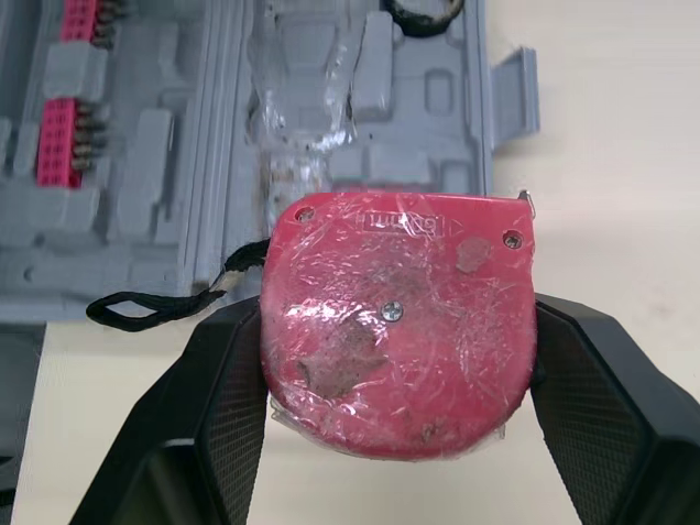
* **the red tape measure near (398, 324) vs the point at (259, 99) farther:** point at (259, 99)
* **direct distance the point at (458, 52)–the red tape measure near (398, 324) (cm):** 17.9
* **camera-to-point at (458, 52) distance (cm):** 21.3
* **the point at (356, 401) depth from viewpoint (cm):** 8.1
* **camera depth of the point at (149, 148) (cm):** 20.5
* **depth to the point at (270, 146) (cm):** 20.9
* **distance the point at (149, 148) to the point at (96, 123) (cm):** 3.8
